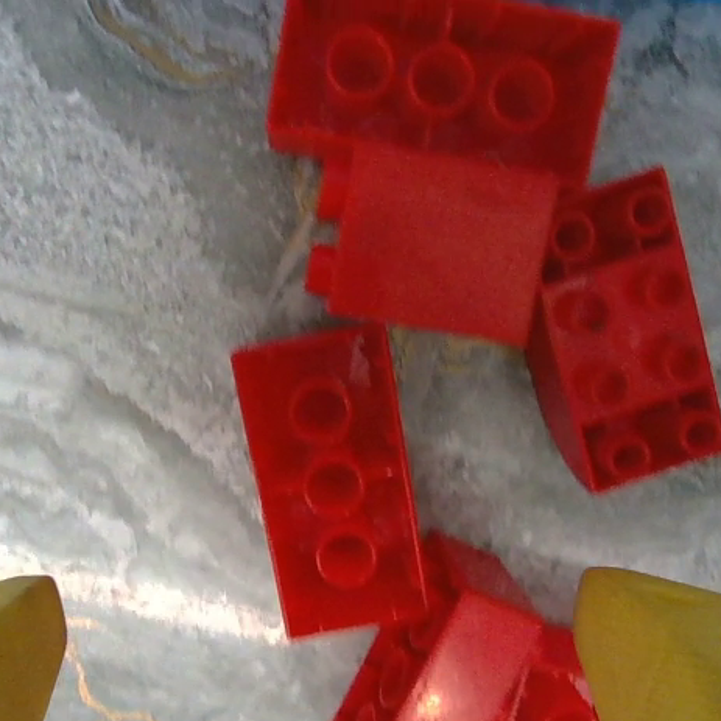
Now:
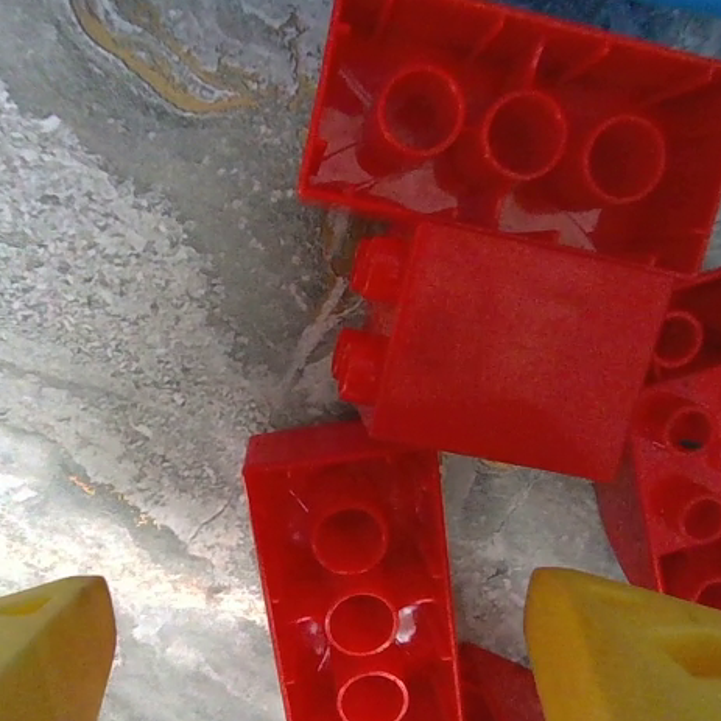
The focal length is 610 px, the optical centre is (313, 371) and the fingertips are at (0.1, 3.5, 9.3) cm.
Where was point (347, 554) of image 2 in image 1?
[320, 428]
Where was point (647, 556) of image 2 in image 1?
[572, 428]
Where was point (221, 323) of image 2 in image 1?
[214, 254]
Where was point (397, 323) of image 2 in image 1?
[345, 225]
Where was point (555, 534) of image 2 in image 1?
[503, 429]
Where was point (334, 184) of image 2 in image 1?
[294, 123]
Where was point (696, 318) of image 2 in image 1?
[589, 219]
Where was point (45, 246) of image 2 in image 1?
[70, 195]
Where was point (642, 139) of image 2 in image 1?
[536, 80]
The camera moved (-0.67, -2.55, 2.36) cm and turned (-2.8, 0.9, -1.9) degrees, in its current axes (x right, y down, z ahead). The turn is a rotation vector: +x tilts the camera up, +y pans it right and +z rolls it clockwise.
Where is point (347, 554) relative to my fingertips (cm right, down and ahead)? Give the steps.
Same point in image 1: (320, 428)
Lens distortion: small
Without the rotation = (320, 428) rotated by (2.8, -0.9, 1.9) degrees = (309, 398)
Shift in y = 398 − 554 = -156 px
Pixels from centre = 398 − 371 = 27 px
Depth = (focal length × move down − pixels from centre × move ahead) ÷ shift = (610 × (-2.55) − 27 × 2.36) ÷ (-156) = (-1555.5 − 63.72) ÷ (-156) = -1619.22 ÷ (-156) = 10.4 cm
Right of the camera = (x − centre x) × depth ÷ focal length = (347 − 313) × 10.4 ÷ 610 = 0.6 cm
Down from the camera = (y − centre y) × depth ÷ focal length = (554 − 371) × 10.4 ÷ 610 = 3.1 cm
Offset = (right, down, depth) − fingertips = (0.6, 3.1, 10.4) − (0.1, 3.5, 9.3) = (0.5, -0.4, 1.1) cm
Would closing now pinch that exact spot? maybe
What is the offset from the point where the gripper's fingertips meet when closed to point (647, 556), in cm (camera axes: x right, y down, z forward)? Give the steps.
Same point in image 1: (572, 428)
Lens distortion: small
Without the rotation = (572, 428) rotated by (2.8, -0.9, 1.9) degrees = (558, 406)
Shift in y = 406 − 556 = -150 px
Pixels from centre = 406 − 371 = 35 px
Depth = (focal length × move down − pixels from centre × move ahead) ÷ shift = (610 × (-2.55) − 35 × 2.36) ÷ (-150) = (-1555.5 − 82.6) ÷ (-150) = -1638.1 ÷ (-150) = 10.9 cm
Right of the camera = (x − centre x) × depth ÷ focal length = (647 − 313) × 10.9 ÷ 610 = 6.0 cm
Down from the camera = (y − centre y) × depth ÷ focal length = (556 − 371) × 10.9 ÷ 610 = 3.3 cm
Offset = (right, down, depth) − fingertips = (6.0, 3.3, 10.9) − (0.1, 3.5, 9.3) = (5.9, -0.2, 1.6) cm
Would closing now pinch that exact spot? no
